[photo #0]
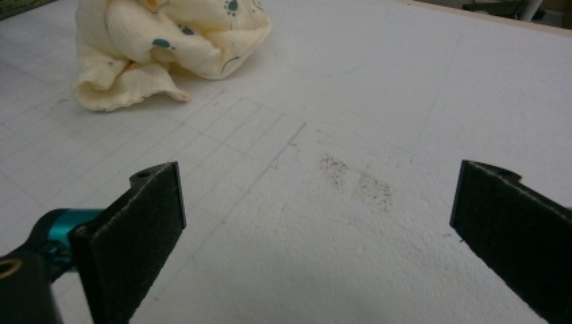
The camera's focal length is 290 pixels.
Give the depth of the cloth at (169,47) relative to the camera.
21.5 cm.

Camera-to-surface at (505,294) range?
13.5 cm.

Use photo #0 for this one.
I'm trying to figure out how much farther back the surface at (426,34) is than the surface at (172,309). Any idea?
17.5 cm.

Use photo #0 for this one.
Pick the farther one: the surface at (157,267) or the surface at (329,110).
The surface at (329,110).

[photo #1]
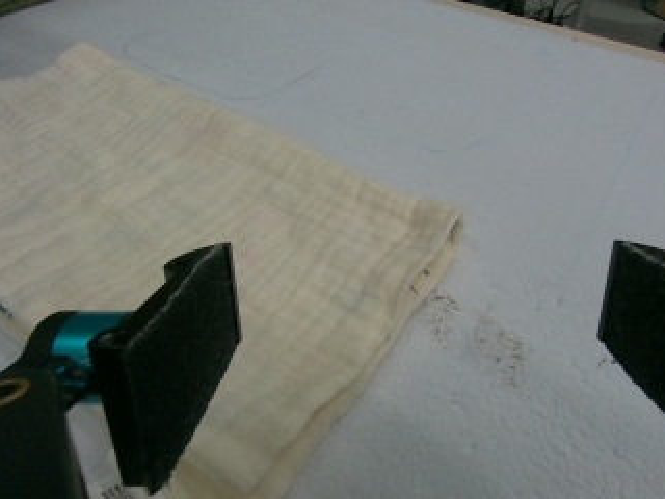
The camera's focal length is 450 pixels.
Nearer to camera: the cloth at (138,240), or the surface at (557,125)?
The cloth at (138,240).

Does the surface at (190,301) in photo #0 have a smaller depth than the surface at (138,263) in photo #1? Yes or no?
Yes.

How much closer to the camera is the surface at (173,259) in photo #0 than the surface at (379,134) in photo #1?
11.4 cm.

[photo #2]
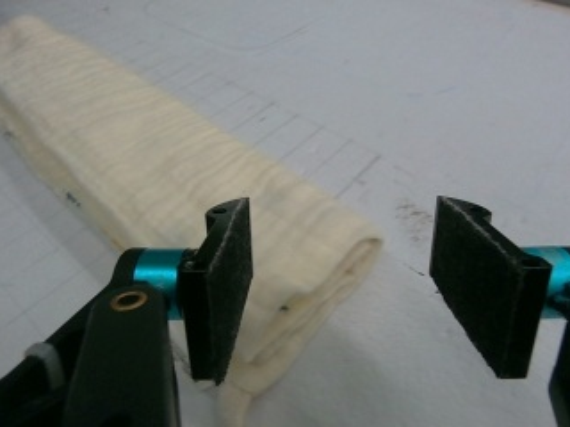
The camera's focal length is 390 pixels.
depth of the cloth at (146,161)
17.4 cm.

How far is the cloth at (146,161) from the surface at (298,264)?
8.7 cm.

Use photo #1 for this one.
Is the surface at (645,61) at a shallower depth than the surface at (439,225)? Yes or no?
No.

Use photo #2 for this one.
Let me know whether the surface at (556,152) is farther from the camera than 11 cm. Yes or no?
Yes.

